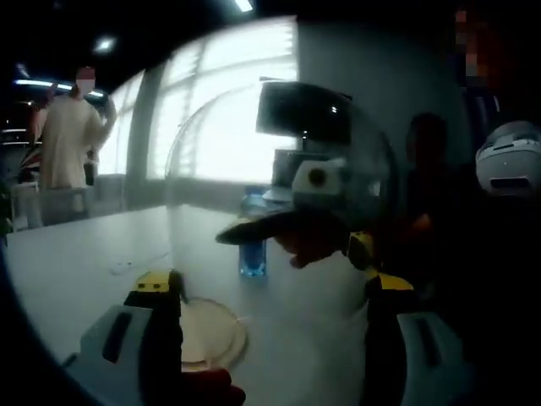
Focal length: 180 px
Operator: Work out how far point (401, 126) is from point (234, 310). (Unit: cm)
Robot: 135.2 cm
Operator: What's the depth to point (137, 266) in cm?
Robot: 34.4 cm
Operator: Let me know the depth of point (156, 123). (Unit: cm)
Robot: 171.6 cm
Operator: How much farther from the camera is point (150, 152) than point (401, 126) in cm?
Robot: 82.3 cm
